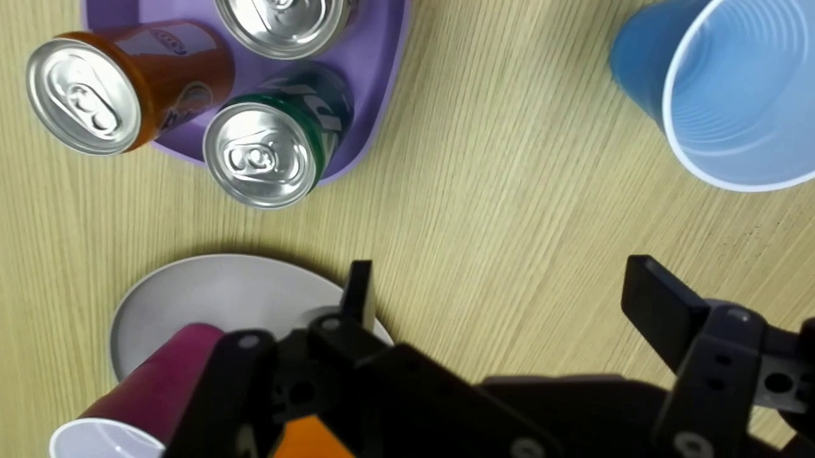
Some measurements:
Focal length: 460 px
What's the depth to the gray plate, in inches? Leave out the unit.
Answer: 15.2
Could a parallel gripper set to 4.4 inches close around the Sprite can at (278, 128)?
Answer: yes
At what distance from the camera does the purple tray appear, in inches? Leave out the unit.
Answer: 11.7
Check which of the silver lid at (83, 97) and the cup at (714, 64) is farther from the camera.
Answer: cup
